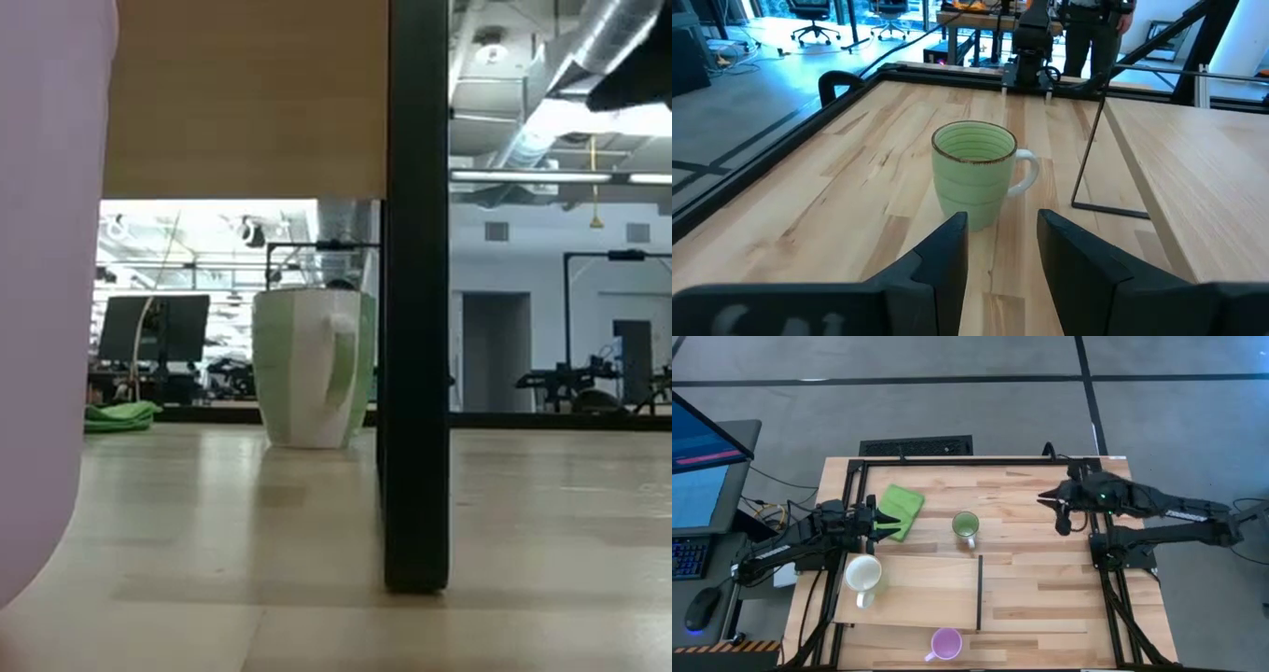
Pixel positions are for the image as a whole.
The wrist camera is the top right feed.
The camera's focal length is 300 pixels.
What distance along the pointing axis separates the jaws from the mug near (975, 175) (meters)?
0.169 meters
